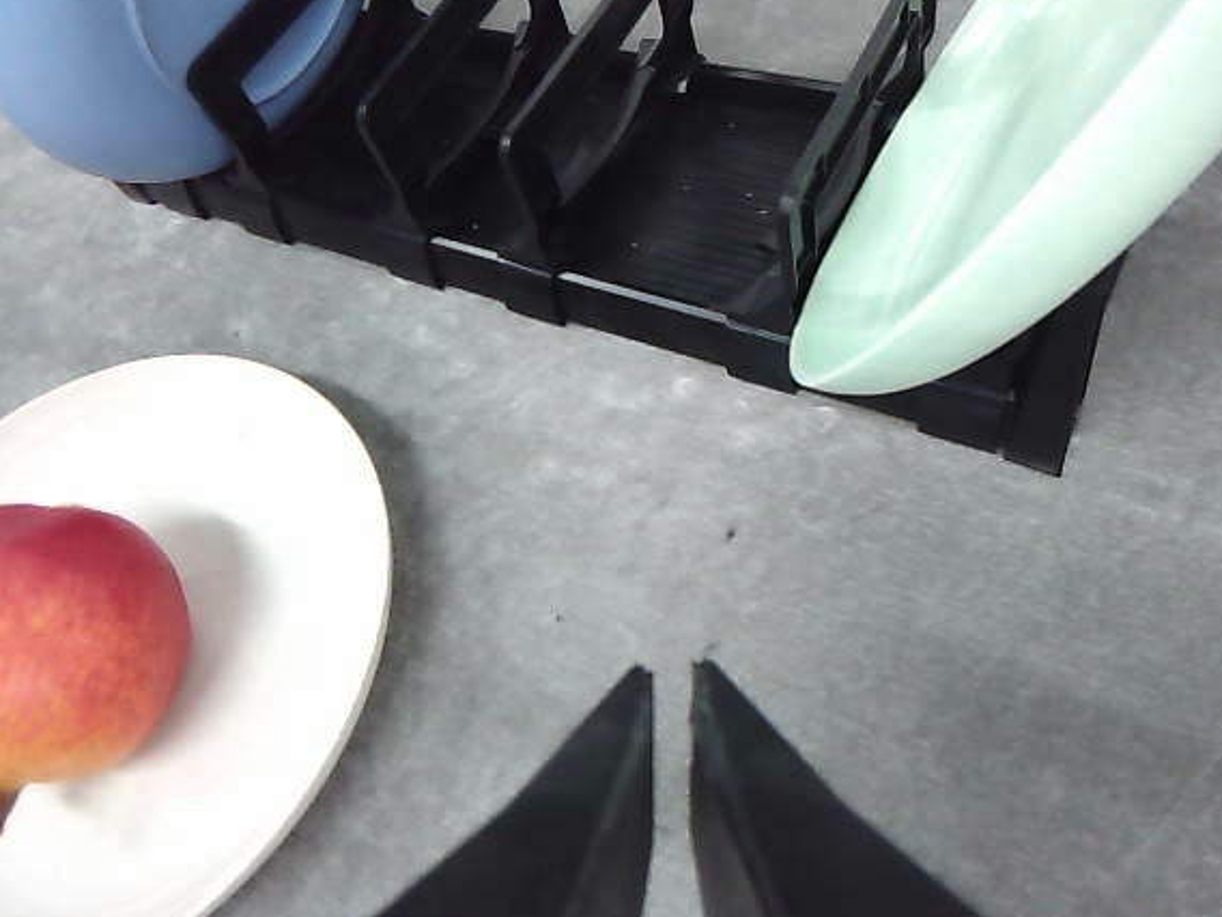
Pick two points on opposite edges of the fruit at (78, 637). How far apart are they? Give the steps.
Physical span ~ 7.0 cm
Opposite edges: (78, 506), (78, 778)
Span in the image = 778 - 506 = 272 px
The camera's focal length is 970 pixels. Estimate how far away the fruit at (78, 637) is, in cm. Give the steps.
Distance from the camera = focal length * physical span / span in the image = 970 * 7.0 / 272 = 25.0 cm
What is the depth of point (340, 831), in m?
0.266
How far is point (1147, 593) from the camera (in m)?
0.249
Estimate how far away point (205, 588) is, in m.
0.309
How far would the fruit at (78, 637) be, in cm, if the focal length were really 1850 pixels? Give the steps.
Distance from the camera = focal length * physical span / span in the image = 1850 * 7.0 / 272 = 47.6 cm
